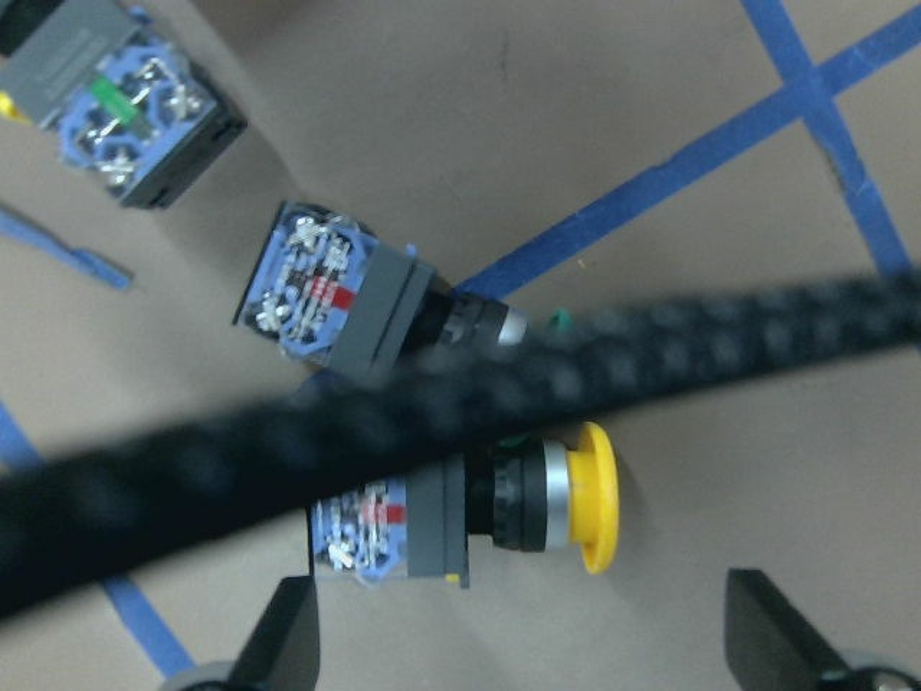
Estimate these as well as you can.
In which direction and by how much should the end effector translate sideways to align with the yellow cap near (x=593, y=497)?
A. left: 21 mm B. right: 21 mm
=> B
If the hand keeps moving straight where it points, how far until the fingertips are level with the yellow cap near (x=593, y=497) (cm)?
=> 1.2 cm
